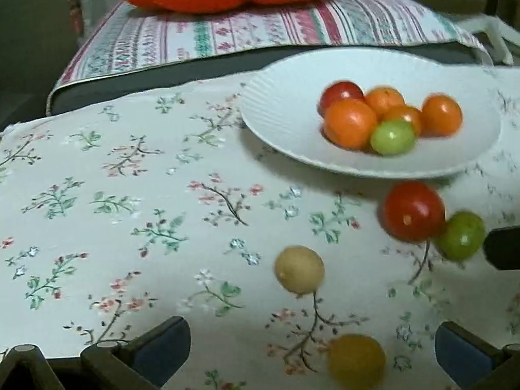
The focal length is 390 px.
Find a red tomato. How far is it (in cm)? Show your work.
Position in the image: (414, 208)
Edges: (381, 212), (445, 212)
Size in the image = 445 − 381 = 64 px
Actual size ≈ 4.0 cm
Depth = focal length × actual size ÷ size in the image = 390 × 4.0 ÷ 64 = 24.4 cm
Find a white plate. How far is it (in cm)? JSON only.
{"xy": [279, 101], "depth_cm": 31.2}
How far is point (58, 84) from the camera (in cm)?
33.3
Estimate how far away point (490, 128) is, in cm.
26.7
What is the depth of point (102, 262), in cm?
22.5
